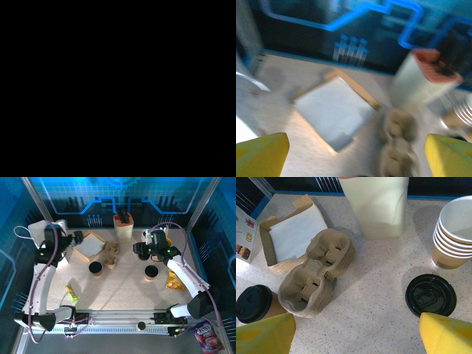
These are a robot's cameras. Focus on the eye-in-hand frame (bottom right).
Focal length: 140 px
| sideways move to the loose lid at <431, 295> | 155 mm to the right |
| the loose lid at <431, 295> forward separation from the gripper tips along the gripper's axis | 172 mm |
